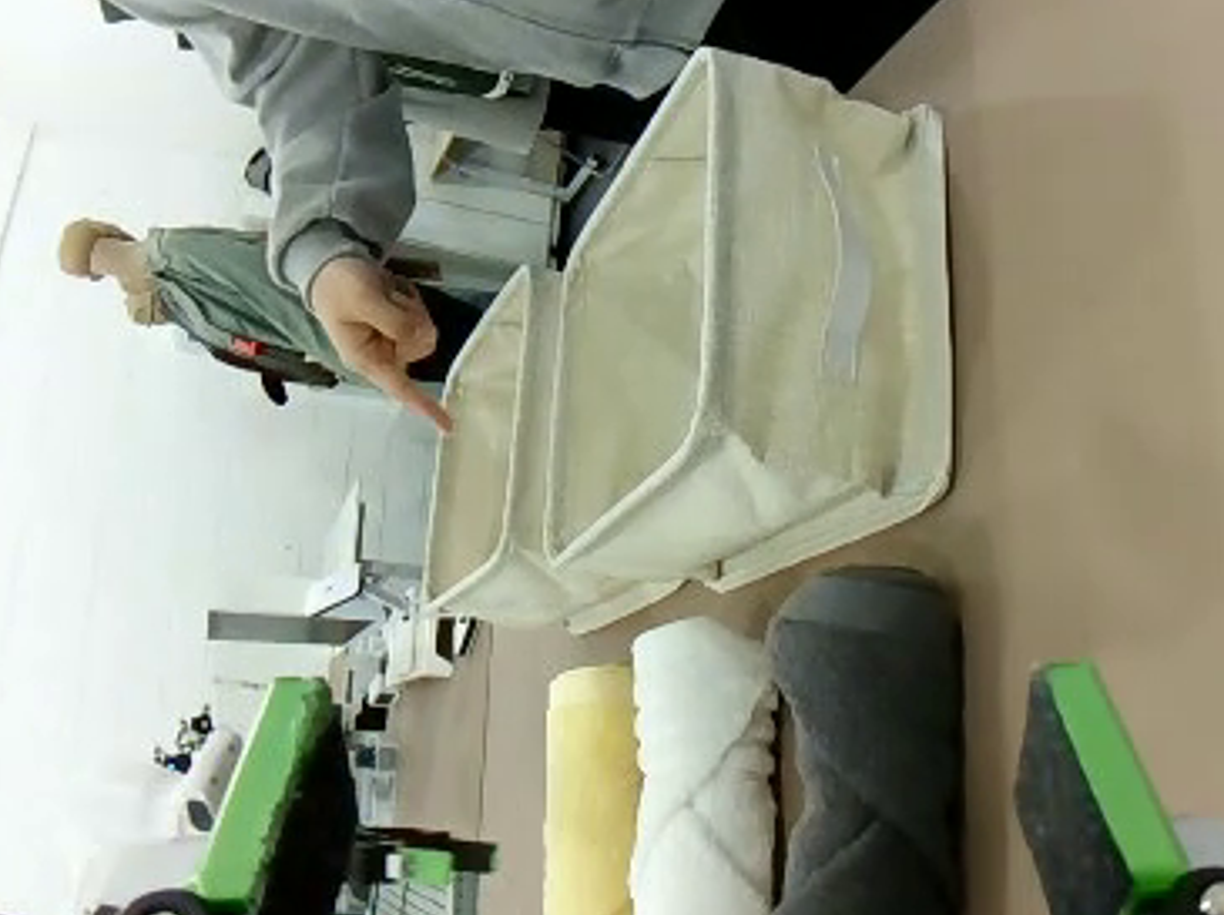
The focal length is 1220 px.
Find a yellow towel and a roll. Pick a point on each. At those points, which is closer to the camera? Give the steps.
Yellow towel: pixel (588, 698), depth ≈ 82.3 cm
Roll: pixel (709, 705), depth ≈ 63.9 cm
Comparison: 63.9 < 82.3
Answer: roll
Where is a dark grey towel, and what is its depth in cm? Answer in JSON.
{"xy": [863, 645], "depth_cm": 50.8}
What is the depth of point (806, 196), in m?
0.577
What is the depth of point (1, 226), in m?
5.538
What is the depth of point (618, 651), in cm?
94.9
